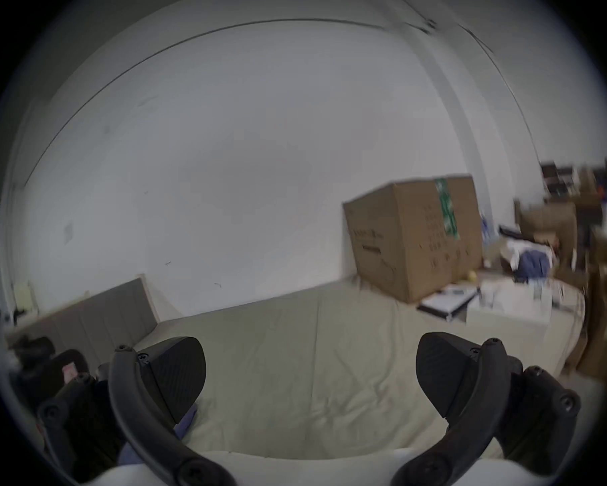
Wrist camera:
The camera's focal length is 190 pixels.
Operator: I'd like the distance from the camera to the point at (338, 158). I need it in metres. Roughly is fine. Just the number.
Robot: 1.19
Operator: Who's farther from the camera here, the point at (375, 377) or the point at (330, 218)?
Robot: point at (330, 218)
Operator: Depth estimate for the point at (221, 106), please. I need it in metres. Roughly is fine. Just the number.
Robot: 1.07
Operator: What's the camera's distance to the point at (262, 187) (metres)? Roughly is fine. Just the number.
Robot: 1.15
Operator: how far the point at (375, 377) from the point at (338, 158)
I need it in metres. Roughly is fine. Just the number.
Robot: 1.22
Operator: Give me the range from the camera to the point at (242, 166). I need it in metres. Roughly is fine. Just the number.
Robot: 1.12
